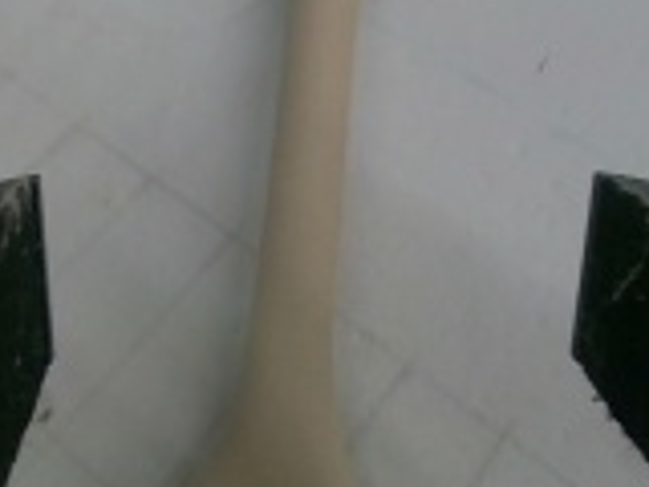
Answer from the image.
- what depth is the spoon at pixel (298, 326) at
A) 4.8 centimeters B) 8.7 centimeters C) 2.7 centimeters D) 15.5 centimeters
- D
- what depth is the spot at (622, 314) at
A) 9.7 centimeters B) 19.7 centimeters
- A
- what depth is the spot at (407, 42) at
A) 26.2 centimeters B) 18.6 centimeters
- B
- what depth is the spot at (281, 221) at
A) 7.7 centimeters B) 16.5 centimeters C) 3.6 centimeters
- B
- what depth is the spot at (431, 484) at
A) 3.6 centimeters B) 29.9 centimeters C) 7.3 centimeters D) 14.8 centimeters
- D
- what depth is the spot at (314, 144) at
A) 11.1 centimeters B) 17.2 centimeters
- B
